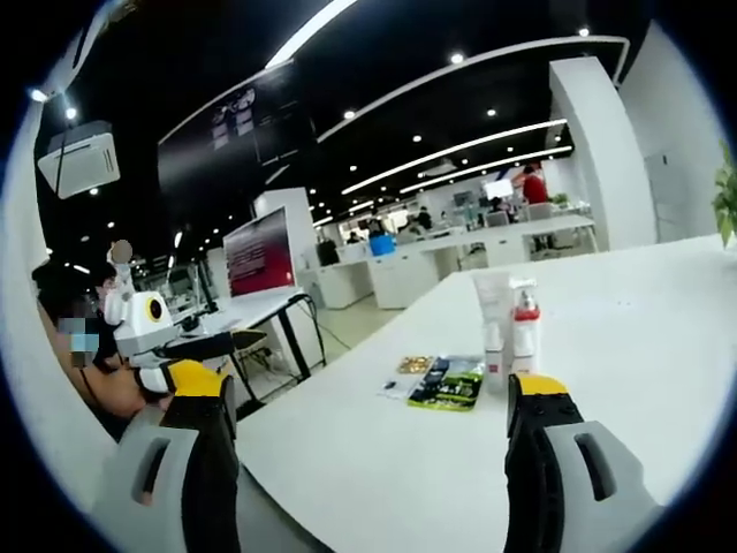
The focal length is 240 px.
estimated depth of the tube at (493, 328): 301mm
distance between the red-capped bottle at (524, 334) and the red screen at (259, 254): 685mm
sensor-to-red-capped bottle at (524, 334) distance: 266mm
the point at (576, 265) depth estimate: 750mm
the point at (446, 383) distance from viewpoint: 384mm
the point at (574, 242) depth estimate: 3013mm
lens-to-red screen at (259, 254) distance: 674mm
